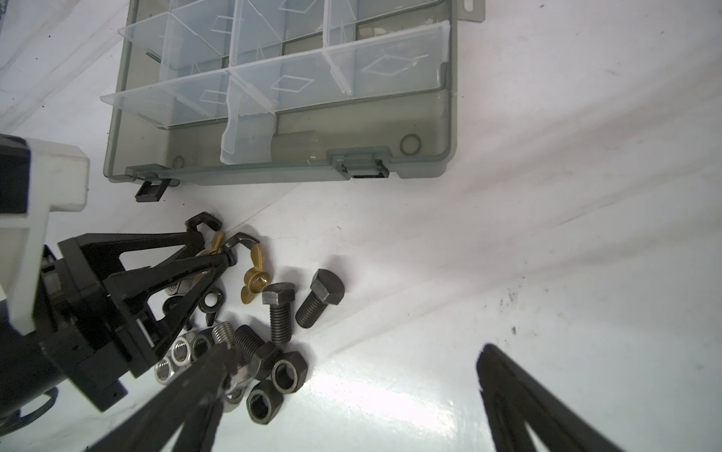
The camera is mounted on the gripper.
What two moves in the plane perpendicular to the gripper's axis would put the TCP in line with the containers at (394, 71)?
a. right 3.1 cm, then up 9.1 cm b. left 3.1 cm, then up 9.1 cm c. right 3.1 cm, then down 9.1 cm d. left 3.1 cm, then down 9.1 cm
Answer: a
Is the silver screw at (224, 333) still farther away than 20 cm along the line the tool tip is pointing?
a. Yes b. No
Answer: b
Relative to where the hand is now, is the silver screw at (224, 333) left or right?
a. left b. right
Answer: a
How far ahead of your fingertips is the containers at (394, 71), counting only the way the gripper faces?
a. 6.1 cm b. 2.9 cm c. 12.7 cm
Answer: c
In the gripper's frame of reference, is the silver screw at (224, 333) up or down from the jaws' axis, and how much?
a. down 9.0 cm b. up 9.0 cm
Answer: a
